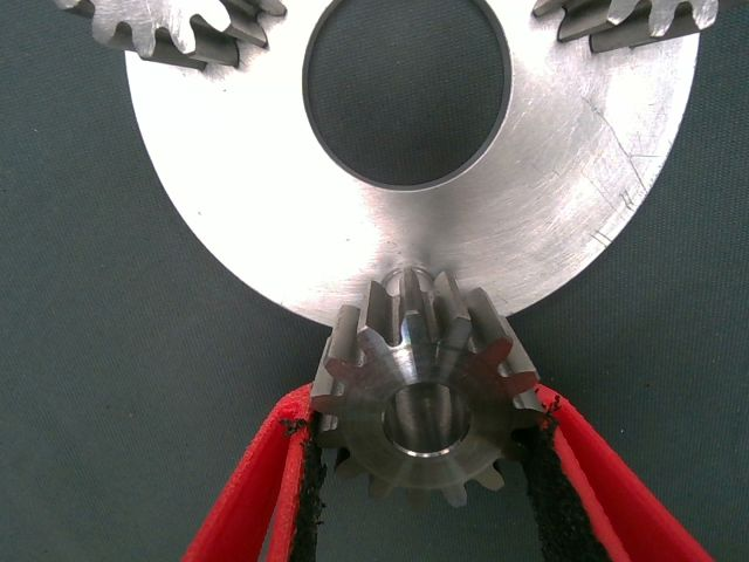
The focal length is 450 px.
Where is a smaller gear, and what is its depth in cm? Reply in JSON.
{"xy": [425, 381], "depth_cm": 7.7}
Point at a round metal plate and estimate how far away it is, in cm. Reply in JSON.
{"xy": [516, 225], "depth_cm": 12.0}
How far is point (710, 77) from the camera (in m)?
0.112
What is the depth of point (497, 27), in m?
0.105
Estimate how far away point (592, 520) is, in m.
0.063
